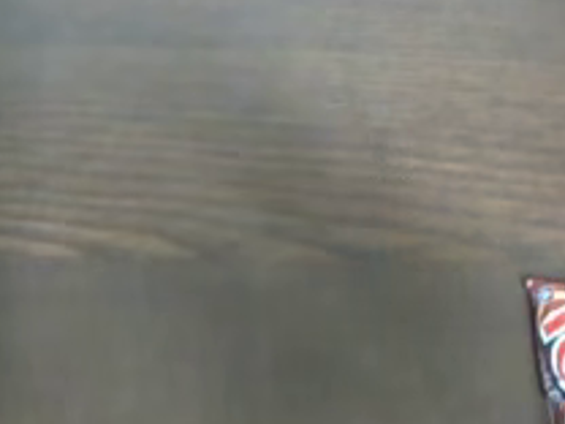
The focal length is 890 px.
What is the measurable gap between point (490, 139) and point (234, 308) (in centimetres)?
17.4

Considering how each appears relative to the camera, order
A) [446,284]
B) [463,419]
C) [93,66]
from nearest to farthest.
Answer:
[463,419]
[446,284]
[93,66]

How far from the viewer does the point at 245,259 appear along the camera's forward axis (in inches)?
18.25

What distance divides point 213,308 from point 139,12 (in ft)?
0.683

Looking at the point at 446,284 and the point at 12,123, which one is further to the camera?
the point at 12,123

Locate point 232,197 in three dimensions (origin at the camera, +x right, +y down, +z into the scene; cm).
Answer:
(-2.7, -0.8, 48.4)

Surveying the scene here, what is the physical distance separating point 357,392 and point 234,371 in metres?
0.061

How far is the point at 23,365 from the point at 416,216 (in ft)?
0.707

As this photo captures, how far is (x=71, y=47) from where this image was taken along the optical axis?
54.2cm

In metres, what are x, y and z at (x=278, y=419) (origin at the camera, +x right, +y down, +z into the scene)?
(-0.002, 0.099, 0.420)

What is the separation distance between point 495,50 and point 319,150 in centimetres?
12.9

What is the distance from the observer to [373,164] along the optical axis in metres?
0.492

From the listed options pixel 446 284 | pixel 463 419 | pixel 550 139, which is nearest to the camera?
pixel 463 419

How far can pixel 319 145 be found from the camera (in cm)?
50.0

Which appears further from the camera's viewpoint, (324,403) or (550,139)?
(550,139)

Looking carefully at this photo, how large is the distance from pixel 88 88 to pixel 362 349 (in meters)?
0.226

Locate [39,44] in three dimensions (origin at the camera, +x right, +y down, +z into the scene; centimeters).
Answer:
(-14.6, -10.0, 54.5)

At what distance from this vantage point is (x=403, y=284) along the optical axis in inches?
17.84

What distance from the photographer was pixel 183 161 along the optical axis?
49.6 centimetres

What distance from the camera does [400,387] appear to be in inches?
16.73

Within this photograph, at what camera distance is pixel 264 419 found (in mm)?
420

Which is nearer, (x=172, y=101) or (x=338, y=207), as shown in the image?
(x=338, y=207)

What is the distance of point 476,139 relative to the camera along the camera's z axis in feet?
1.629
